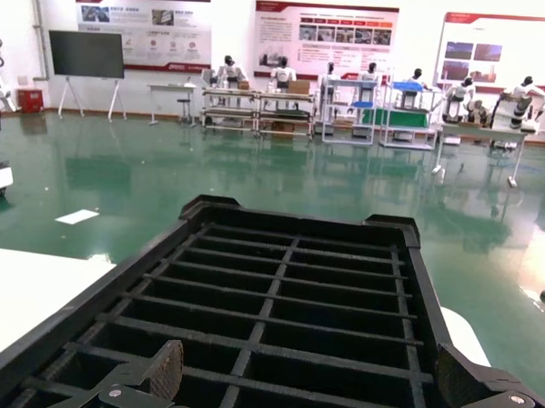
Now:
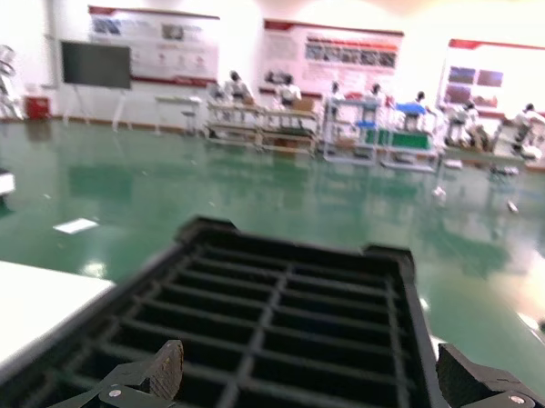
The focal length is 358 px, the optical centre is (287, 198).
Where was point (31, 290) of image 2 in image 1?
[39, 275]
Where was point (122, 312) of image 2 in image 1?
[134, 289]
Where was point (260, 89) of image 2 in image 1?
[255, 73]
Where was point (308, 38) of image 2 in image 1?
[302, 18]
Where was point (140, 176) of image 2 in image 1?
[139, 165]
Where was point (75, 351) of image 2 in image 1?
[88, 325]
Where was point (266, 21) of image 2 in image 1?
[258, 2]
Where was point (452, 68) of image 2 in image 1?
[449, 43]
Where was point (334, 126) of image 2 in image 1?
[331, 108]
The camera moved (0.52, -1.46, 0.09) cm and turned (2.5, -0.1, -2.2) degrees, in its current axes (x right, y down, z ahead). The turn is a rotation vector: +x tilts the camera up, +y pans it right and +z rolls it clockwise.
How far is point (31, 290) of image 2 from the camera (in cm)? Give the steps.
Same point in image 1: (39, 275)
Lens distortion: small
Without the rotation = (39, 275) rotated by (-2.5, 0.1, 2.2) degrees = (34, 282)
Shift in y = 282 - 290 = -8 px, too small to triangulate
Depth by eye ≈ 61.5 cm
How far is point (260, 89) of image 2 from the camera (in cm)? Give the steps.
Same point in image 1: (255, 73)
Lens distortion: small
Without the rotation = (255, 73) rotated by (-2.5, 0.1, 2.2) degrees = (261, 89)
Shift in x = 261 - 260 = 1 px, too small to triangulate
Depth by eye ≈ 684.8 cm
